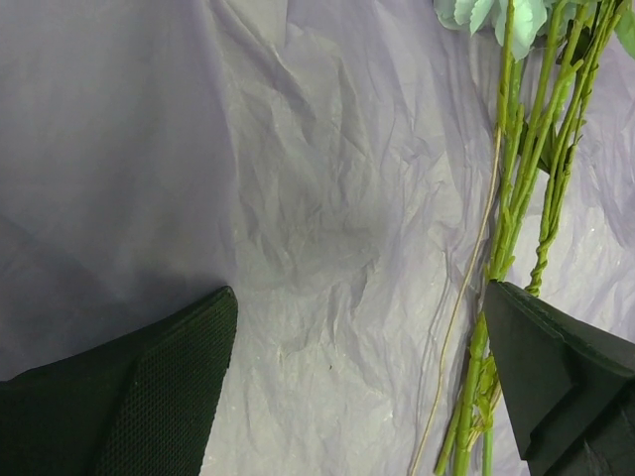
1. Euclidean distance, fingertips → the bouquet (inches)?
4.8
